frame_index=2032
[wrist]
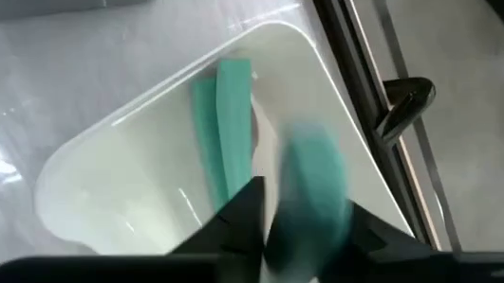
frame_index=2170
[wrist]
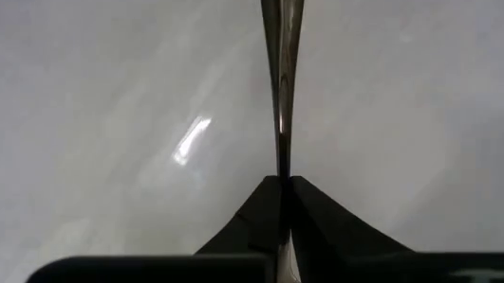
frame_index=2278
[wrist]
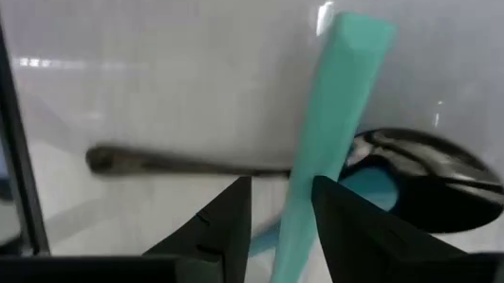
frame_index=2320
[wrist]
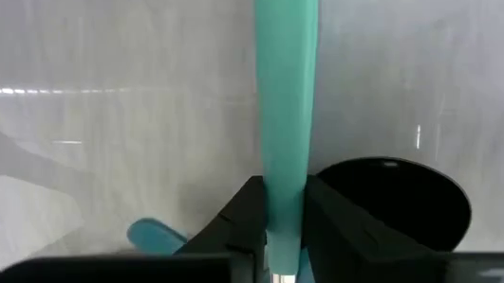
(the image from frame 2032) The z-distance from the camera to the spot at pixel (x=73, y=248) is one hundred eighty-two millimetres.
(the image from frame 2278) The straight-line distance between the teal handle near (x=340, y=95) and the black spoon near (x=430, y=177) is forty-three millimetres.
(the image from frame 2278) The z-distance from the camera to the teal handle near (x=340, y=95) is ninety-eight millimetres.
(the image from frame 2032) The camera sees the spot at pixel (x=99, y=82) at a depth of one hundred eighty-six millimetres.
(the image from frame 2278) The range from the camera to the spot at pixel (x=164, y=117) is one hundred forty-one millimetres.
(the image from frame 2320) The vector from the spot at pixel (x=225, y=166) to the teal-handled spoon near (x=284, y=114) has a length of thirty-seven millimetres.
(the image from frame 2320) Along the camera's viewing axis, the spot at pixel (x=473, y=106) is eighty-eight millimetres out.
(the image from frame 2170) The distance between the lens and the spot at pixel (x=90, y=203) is one hundred thirty-eight millimetres.
